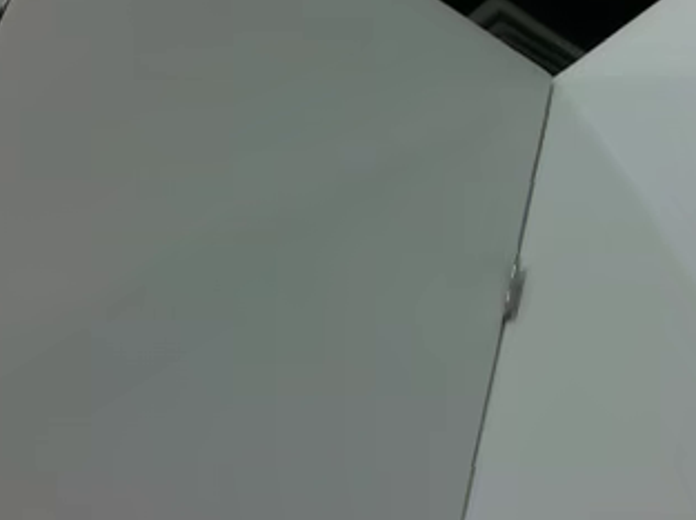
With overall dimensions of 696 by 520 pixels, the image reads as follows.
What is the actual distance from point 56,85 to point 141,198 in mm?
82

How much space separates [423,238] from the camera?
0.91 meters

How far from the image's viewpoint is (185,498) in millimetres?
764

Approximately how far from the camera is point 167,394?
2.553 feet

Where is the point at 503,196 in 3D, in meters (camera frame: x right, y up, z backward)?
(0.111, 0.045, -0.961)

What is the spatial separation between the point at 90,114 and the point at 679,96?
14.52 inches

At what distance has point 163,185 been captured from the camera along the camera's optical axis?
2.685 feet

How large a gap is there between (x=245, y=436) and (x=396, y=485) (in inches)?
4.23

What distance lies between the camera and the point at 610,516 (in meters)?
0.73

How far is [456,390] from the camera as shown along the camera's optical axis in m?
0.89

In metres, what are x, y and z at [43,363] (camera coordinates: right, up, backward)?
(-0.167, -0.057, -0.746)

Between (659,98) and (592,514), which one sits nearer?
(592,514)

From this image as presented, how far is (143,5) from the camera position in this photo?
849 millimetres

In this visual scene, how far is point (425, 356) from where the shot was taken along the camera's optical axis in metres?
0.88

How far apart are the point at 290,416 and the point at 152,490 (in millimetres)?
101

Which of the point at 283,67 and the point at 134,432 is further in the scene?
the point at 283,67

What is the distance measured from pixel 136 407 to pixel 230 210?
143 millimetres

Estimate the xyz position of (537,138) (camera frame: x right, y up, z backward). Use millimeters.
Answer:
(140, 90, -996)

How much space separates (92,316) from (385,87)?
11.12 inches

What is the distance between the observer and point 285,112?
0.88m
